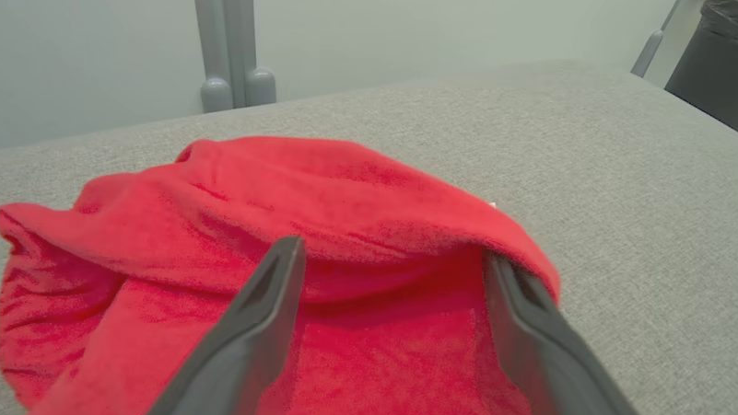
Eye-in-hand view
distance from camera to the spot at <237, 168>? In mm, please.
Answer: roughly 133 millimeters
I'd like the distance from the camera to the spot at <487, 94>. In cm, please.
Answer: roughly 42.2 centimeters
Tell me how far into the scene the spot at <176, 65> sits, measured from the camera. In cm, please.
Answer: roughly 58.0 centimeters
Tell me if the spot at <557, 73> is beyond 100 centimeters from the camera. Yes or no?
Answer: no
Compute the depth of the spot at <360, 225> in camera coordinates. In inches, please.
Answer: roughly 4.3 inches
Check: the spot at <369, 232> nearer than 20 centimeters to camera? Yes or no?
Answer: yes
